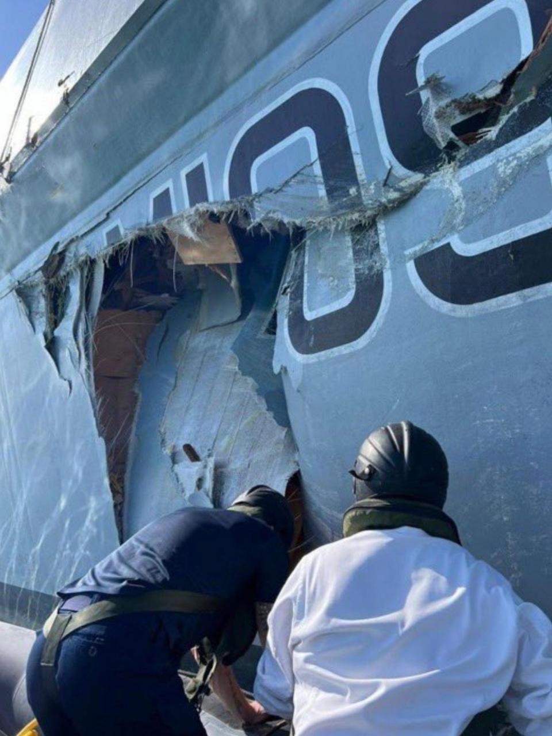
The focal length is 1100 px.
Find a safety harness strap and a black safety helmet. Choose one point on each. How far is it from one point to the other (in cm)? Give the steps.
Safety harness strap: at (111, 611), depth ≈ 280.9 cm
Black safety helmet: at (401, 466), depth ≈ 264.2 cm
Gap in the image plane ≈ 82.0 cm
Depth gap = 280.9 - 264.2 = 16.7 cm
Distance = sqrt(gap in the image plane^2 + depth gap^2) = sqrt(82.0^2 + 16.7^2) = 83.7 cm
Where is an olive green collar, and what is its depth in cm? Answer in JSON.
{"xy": [399, 517], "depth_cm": 255.6}
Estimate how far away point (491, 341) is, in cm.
287.2
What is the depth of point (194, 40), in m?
3.98
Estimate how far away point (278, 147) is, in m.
3.62
